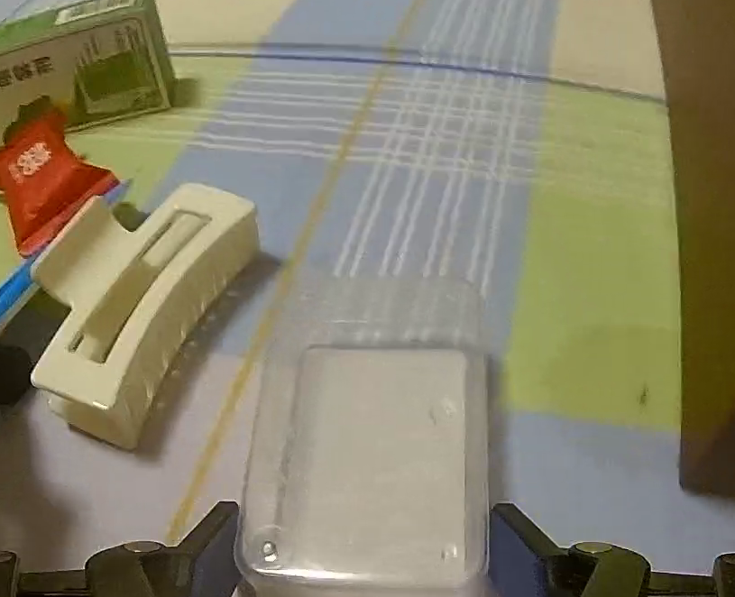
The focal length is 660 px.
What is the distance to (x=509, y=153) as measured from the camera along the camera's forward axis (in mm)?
259

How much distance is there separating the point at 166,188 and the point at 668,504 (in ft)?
0.702

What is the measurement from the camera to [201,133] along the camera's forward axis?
0.928 feet

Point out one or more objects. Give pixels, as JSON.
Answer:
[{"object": "clear plastic case", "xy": [368, 454]}]

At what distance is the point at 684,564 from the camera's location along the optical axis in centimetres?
15.2

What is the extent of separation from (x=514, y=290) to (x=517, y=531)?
114 millimetres

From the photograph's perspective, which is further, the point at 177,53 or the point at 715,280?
the point at 177,53

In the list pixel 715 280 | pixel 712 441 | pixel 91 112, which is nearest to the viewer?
pixel 712 441

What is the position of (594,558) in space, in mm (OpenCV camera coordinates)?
(34, 38, 92)

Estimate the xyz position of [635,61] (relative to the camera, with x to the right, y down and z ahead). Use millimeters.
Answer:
(131, -118, 301)

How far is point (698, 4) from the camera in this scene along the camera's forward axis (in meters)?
0.216

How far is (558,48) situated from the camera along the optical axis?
30.9cm

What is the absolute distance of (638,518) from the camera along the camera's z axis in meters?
0.161

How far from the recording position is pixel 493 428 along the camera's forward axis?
0.183m

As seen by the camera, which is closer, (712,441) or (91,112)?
(712,441)

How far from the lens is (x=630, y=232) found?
0.750 feet

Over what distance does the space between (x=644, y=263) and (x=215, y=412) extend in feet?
0.489

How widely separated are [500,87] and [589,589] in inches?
9.80
